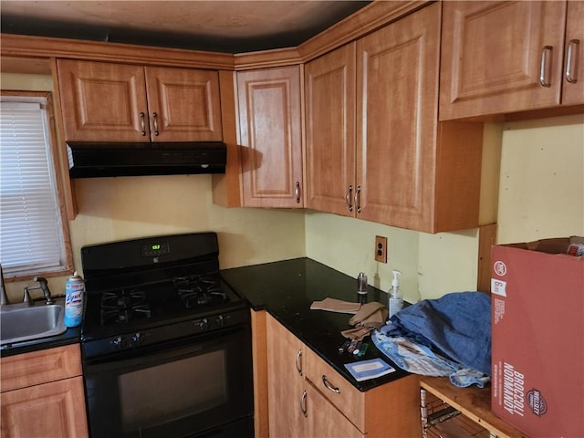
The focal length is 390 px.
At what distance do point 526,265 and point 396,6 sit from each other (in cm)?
91

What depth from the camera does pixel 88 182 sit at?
210 cm

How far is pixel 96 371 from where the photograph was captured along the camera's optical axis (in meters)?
1.64

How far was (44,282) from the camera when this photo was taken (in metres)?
1.97

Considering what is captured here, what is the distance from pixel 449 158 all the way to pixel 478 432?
0.92 meters

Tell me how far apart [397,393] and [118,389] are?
1.19m

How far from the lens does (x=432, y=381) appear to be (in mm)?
1213

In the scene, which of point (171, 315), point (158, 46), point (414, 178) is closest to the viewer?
point (414, 178)

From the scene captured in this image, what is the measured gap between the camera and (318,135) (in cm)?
184

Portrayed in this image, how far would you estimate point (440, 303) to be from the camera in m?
1.39

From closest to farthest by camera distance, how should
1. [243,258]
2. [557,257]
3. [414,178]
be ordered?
[557,257] → [414,178] → [243,258]

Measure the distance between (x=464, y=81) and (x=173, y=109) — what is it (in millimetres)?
1323

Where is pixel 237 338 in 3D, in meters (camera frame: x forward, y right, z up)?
(1.89, -0.26, -0.58)

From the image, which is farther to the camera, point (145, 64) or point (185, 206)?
point (185, 206)

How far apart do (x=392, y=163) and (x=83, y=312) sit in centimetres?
154

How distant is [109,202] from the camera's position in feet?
7.07

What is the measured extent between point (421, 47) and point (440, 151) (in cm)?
34

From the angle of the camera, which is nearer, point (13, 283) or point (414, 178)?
point (414, 178)

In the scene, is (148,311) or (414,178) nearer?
(414,178)

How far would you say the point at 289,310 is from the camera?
1.80 meters

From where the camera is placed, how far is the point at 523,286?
925mm

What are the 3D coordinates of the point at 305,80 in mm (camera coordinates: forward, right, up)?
(1893, 64, 670)

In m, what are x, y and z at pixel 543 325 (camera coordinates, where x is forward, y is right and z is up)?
(0.89, 0.57, -0.24)
